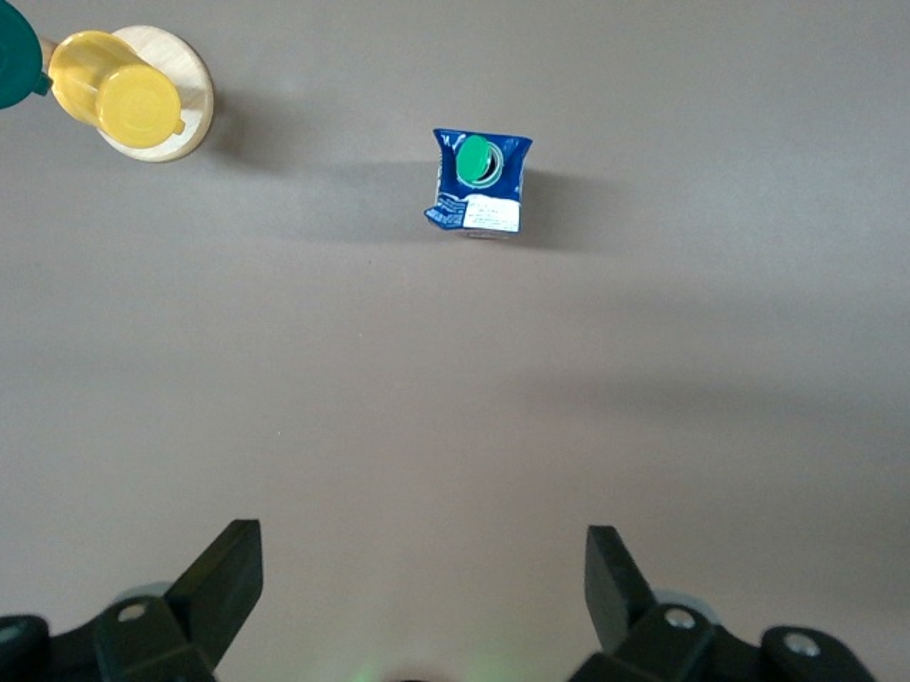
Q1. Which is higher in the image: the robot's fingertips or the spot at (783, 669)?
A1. The robot's fingertips.

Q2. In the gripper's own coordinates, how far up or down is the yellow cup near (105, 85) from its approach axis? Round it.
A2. Up: 24 cm.

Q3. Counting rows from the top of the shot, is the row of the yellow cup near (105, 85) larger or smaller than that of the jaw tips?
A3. Smaller.

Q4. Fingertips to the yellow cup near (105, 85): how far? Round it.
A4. 45 cm.

